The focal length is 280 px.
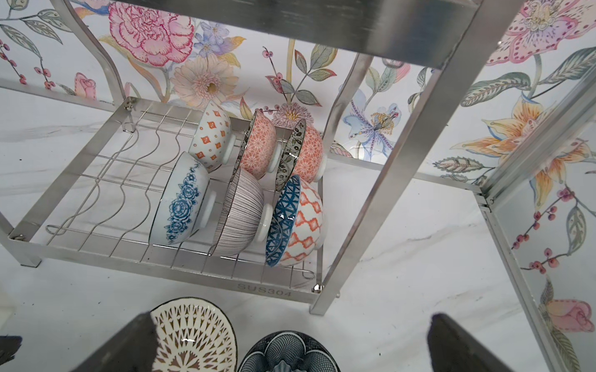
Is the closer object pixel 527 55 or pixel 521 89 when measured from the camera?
pixel 527 55

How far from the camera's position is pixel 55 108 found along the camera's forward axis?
531mm

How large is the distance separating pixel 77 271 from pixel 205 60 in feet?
1.270

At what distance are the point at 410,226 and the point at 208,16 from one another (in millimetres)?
478

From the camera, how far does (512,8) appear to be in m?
0.128

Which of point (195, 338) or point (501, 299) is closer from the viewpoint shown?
point (195, 338)

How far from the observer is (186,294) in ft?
1.214

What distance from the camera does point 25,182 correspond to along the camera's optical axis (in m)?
0.425

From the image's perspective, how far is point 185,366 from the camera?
31.3cm

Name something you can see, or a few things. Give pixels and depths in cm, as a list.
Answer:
- dish rack [168,270]: 32.5 cm
- cream bowl [190,365]: 31.5 cm

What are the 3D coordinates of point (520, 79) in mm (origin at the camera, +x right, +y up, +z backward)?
(386, 174, -486)

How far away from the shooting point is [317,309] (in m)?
0.375

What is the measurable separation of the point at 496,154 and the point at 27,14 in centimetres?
96.1

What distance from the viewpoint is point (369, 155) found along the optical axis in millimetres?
639

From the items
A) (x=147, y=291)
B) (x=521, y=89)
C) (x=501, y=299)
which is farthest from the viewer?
(x=521, y=89)

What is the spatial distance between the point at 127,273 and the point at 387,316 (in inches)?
14.23

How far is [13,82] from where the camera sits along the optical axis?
1.905 ft

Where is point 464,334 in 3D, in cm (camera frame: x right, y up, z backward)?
(4.7, -3.9, -8.3)
